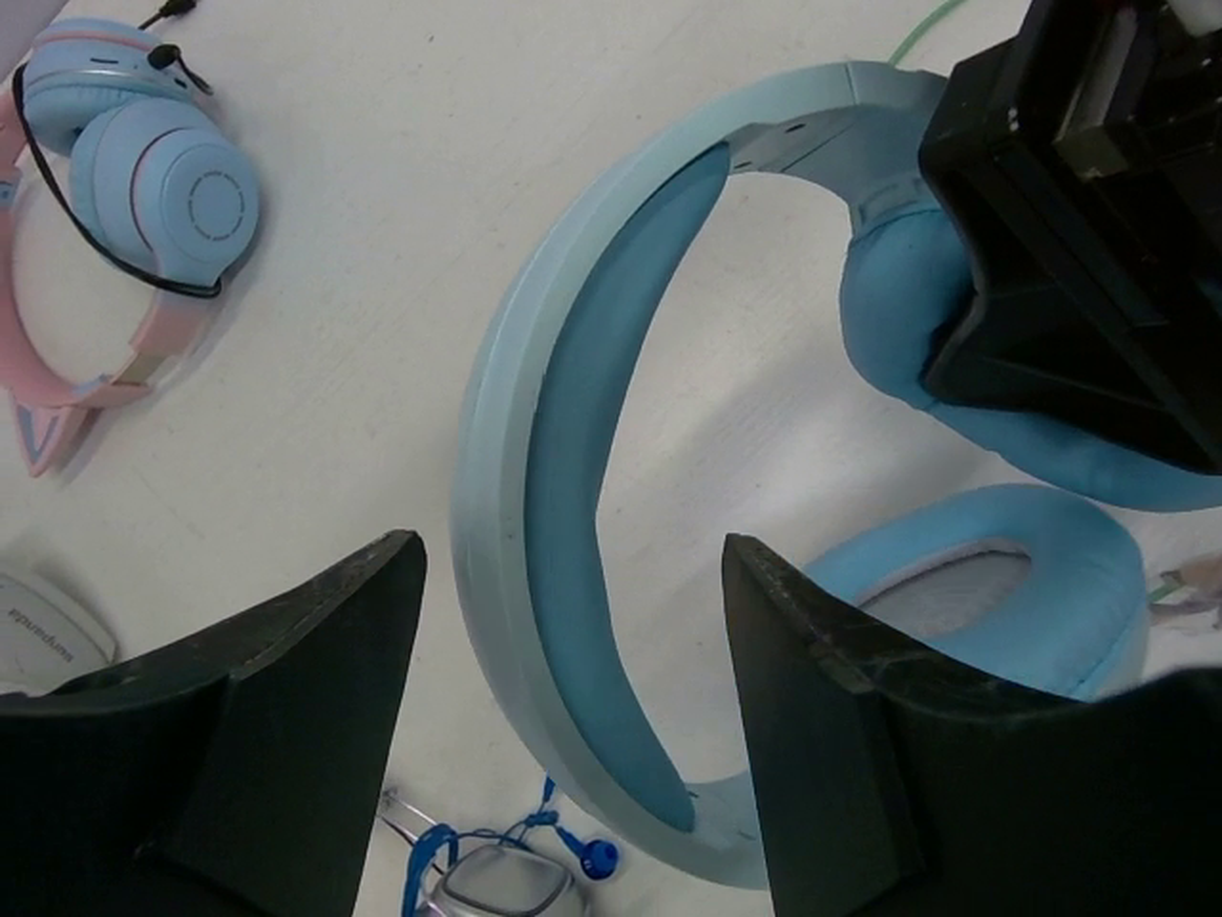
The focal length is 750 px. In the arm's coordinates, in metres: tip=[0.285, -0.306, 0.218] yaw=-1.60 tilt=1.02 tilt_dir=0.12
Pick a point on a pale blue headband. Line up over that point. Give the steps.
Pale blue headband: pixel (493, 478)
Going straight down, the gripper lands at: (569, 549)
Offset right in the image ≈ -0.008 m
Offset up in the image ≈ 0.013 m
Image right, in the arm's axes = (cos(yaw), sin(yaw)) = (cos(-1.60), sin(-1.60)) = (-0.029, -1.000)
Image up, in the arm's axes = (-sin(yaw), cos(yaw)) = (1.000, -0.029)
Move = offset right · image right + offset up · image up = -0.008 · (-0.029, -1.000) + 0.013 · (1.000, -0.029) = (0.013, 0.008) m
Target = tip + move = (0.285, -0.306) + (0.013, 0.008) = (0.298, -0.298) m
Length of the move = √(0.013² + 0.008²) = 0.015 m
Lined up to begin with (within 0.02 m)? 0.015 < 0.02, so yes
